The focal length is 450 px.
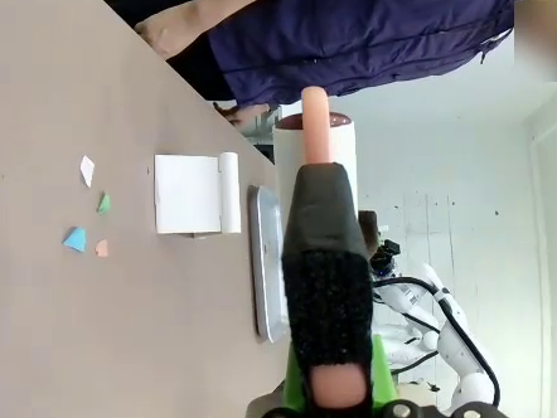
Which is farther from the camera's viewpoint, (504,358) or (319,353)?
(504,358)

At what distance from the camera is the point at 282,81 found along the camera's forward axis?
88.4 cm

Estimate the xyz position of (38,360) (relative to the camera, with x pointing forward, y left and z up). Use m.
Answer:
(0.327, 0.201, -0.120)

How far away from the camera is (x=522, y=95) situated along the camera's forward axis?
353.1 cm

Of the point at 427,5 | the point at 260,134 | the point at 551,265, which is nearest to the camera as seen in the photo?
the point at 427,5

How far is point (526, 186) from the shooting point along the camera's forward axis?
393.1 centimetres

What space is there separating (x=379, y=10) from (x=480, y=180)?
3727mm

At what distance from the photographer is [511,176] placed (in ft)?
13.048

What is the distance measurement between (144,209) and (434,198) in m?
3.935

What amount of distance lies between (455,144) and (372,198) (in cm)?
97.4

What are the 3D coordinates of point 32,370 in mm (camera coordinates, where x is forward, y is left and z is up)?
(317, 203, -125)

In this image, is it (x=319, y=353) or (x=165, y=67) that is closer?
(x=319, y=353)

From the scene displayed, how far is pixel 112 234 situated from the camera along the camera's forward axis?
0.469m

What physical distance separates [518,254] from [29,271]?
431.1 centimetres

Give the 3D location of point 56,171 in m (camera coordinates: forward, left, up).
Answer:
(0.381, 0.202, 0.037)

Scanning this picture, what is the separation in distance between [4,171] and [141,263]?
0.236m

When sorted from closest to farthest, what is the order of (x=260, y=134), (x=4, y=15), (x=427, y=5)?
(x=4, y=15), (x=427, y=5), (x=260, y=134)

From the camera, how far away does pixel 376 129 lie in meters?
4.304

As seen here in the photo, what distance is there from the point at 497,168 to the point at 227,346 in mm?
3955

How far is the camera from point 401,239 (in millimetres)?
4142

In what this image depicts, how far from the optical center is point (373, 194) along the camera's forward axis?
167.59 inches

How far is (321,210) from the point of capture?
0.113 meters

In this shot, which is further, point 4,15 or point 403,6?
point 403,6
